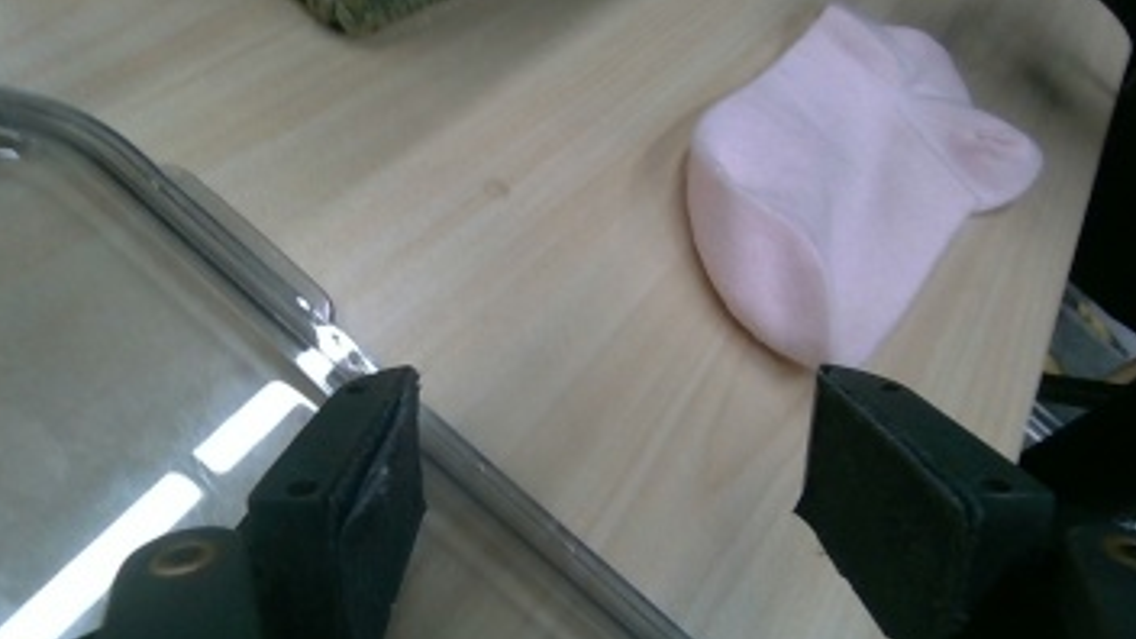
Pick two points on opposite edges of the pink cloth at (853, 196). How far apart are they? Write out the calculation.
True span: about 7.9 cm
Endpoints: (740, 91), (931, 268)
Span in the image = sqrt((931 - 740)^2 + (268 - 91)^2) = 260 px
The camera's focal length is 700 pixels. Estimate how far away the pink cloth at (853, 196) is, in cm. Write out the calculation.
Depth = focal length * true span / span in the image = 700 * 7.9 / 260 = 21.3 cm
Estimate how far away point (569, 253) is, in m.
0.163
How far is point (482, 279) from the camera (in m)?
0.151
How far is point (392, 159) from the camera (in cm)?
15.5
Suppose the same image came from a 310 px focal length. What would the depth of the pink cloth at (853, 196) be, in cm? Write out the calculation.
Depth = focal length * true span / span in the image = 310 * 7.9 / 260 = 9.4 cm
